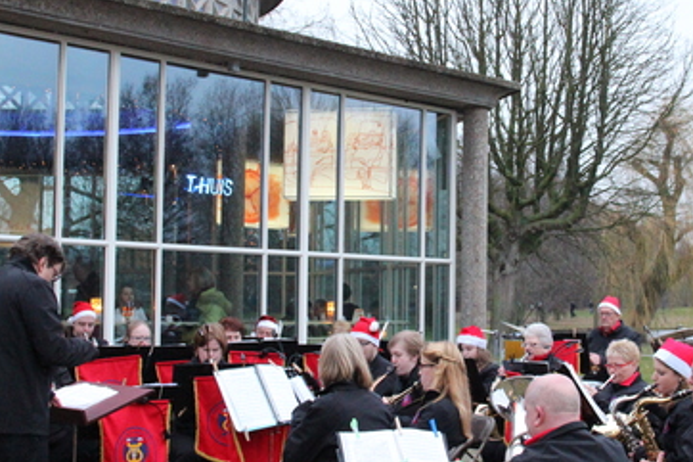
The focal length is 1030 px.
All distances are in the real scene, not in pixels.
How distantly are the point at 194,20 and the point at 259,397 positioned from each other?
5.83 m

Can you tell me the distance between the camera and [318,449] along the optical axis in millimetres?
5567

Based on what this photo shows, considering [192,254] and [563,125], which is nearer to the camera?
[192,254]

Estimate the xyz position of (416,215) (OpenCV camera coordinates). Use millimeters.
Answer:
(959, -210, 14109)

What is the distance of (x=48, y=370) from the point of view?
5443 millimetres

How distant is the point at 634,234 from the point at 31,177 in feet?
65.3

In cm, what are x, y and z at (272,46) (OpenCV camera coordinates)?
(-84, -210, 1197)

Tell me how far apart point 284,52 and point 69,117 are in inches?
103

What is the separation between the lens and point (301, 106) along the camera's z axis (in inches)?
503

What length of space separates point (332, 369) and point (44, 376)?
1.48 metres

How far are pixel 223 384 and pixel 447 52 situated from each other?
19.2m

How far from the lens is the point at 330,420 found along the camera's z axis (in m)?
5.49

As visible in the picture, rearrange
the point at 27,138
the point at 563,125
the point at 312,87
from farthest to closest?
the point at 563,125
the point at 312,87
the point at 27,138

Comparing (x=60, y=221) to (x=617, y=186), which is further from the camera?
(x=617, y=186)

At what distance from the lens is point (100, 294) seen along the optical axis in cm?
1098

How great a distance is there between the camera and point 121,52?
439 inches

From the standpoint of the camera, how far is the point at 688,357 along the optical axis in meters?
6.17

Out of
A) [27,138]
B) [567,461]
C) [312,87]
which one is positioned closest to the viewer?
[567,461]

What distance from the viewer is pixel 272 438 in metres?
6.85

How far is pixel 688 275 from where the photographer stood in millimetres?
30071

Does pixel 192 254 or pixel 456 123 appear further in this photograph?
pixel 456 123

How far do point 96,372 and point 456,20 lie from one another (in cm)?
1800

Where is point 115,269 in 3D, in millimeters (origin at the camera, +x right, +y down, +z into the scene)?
(-2414, 405, 11049)
